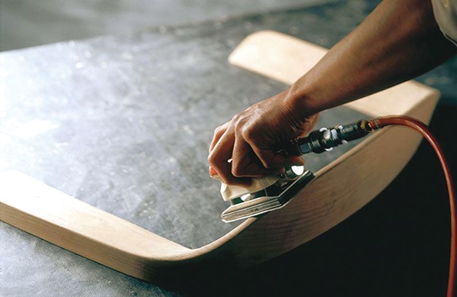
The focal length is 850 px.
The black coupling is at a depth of 104 cm.
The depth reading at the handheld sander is 112 cm.
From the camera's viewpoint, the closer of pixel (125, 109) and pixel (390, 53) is pixel (390, 53).
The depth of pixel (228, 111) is 151 cm.
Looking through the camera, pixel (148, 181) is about 132 cm away.
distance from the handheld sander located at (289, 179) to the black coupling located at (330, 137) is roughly 11 cm
